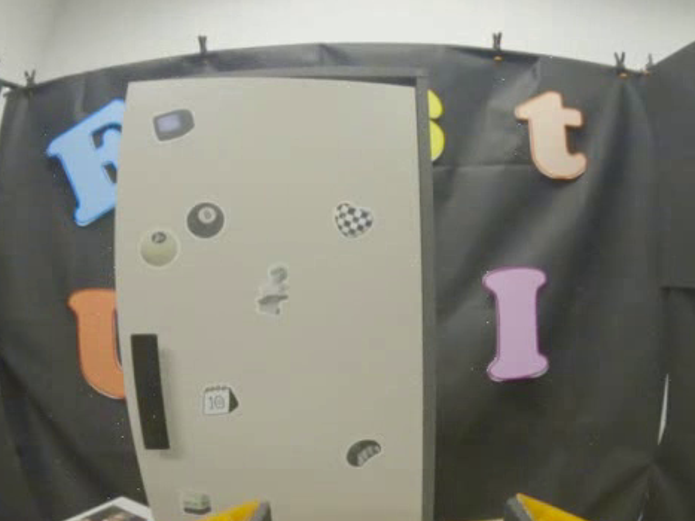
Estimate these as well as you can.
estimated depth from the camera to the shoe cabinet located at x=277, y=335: 21.7 in
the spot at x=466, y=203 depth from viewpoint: 46.2 in
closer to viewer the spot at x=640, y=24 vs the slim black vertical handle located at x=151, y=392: the slim black vertical handle located at x=151, y=392
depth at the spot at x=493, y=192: 45.9 in
